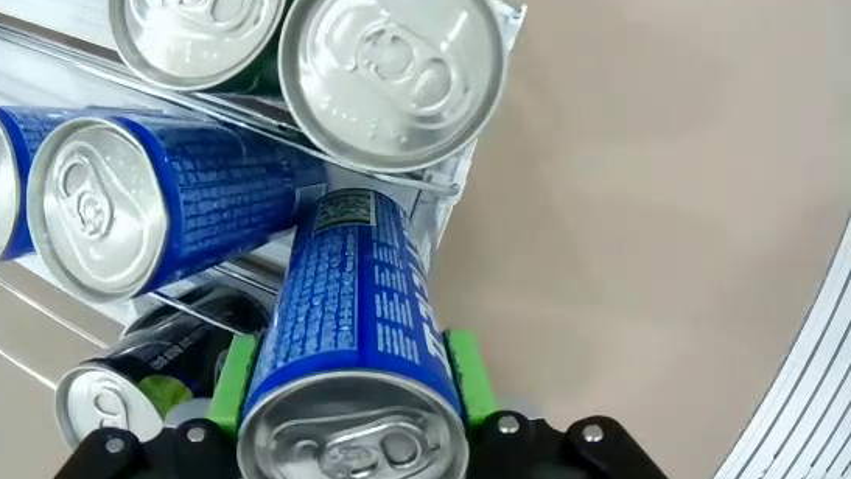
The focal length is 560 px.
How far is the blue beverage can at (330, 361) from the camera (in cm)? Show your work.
True span ≈ 4.2 cm
Endpoints: (253, 370), (445, 348)
Span in the image = sqrt((445 - 253)^2 + (370 - 348)^2) = 193 px
Distance from the camera = focal length * true span / span in the image = 560 * 4.2 / 193 = 12.2 cm
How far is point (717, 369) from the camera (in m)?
0.25
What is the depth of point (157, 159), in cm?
13.3
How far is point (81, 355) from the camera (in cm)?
32.0
